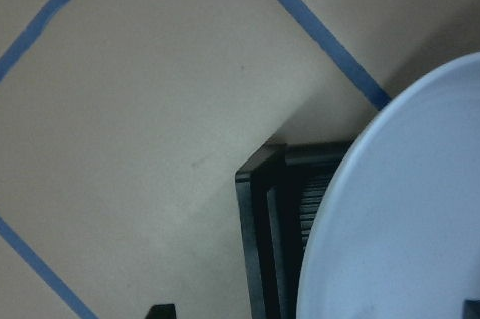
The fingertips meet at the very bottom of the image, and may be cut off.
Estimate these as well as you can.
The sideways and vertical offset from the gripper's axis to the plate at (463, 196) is 3 in right and 1 in up.
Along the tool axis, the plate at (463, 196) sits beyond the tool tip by 2 in.
